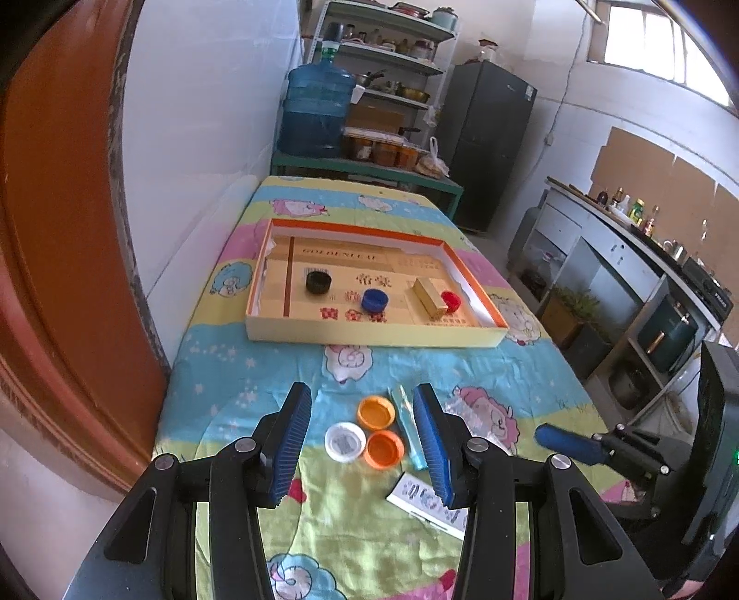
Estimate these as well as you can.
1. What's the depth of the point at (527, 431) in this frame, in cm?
Approximately 24.8 centimeters
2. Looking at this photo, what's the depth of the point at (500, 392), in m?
Approximately 0.284 meters
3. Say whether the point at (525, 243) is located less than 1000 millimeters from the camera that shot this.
No
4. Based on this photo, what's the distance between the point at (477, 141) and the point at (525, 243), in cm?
Approximately 93.5 centimeters
